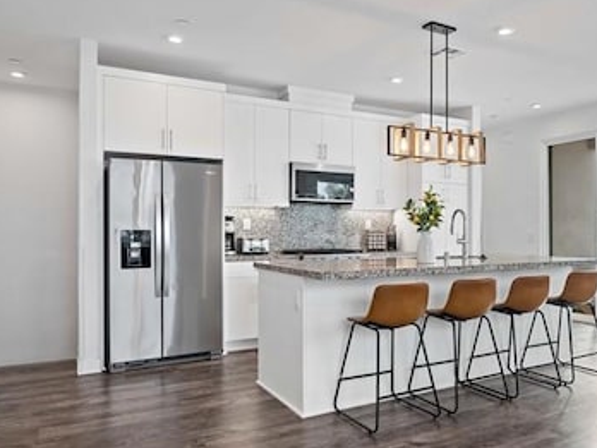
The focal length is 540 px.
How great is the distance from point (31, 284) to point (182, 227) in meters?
1.96

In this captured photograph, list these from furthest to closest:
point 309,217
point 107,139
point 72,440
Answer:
point 309,217 > point 107,139 > point 72,440

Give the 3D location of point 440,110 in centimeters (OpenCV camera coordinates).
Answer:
(185, -147, 682)

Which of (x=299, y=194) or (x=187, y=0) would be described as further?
(x=299, y=194)

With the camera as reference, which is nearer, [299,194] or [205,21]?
[205,21]

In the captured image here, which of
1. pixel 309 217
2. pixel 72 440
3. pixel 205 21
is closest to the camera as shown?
pixel 72 440

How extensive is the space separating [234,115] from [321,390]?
326 centimetres

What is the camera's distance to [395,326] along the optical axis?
10.8ft

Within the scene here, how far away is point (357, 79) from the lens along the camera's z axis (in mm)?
5713

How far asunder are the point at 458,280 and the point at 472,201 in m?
3.46

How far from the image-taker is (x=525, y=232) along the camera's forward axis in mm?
7246

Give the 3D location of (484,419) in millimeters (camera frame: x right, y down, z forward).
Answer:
(1207, 1272, 3291)

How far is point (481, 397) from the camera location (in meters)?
3.77

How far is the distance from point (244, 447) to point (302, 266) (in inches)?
46.2

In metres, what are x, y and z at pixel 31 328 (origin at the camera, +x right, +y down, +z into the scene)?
(-2.68, 1.09, 6.03)

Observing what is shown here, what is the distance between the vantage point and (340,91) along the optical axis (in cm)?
626

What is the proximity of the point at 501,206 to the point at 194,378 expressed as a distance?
5198mm

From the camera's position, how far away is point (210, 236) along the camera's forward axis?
5.36m

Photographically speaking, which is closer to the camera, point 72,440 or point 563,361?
point 72,440

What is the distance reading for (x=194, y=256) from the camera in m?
5.27

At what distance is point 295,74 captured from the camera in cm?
563

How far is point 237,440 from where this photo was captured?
3.19m

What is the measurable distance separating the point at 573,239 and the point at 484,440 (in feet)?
15.4
